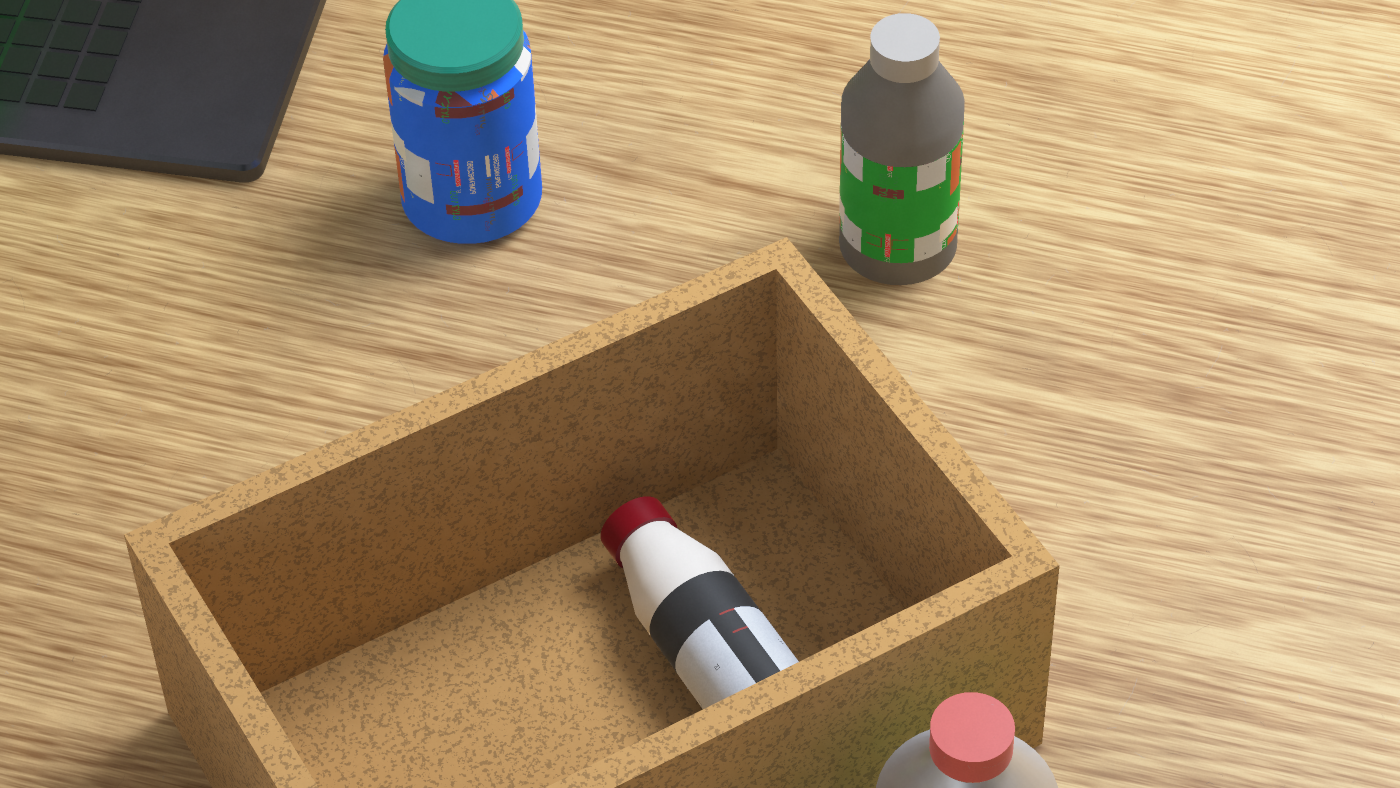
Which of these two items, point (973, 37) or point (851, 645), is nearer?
point (851, 645)

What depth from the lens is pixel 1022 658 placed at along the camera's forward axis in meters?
1.32

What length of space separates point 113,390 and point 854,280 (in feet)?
1.11

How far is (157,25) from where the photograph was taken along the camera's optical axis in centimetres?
164.7

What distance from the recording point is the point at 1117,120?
160.7 centimetres

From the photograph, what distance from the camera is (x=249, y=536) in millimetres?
1326

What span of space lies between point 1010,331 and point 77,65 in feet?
1.55

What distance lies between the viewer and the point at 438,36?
1489 mm

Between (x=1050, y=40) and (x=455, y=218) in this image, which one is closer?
(x=455, y=218)

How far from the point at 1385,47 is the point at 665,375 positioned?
1.474ft

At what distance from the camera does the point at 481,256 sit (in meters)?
1.56

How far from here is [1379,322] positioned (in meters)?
1.52

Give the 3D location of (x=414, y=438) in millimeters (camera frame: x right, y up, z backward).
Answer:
(-113, -18, -1339)

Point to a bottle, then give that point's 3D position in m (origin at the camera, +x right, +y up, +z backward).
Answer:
[901,156], at (0.088, 0.104, -1.478)

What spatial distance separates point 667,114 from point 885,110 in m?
0.18

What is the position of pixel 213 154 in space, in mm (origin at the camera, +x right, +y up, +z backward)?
(-229, 113, -1589)

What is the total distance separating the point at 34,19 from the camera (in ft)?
5.42

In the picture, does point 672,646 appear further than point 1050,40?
No
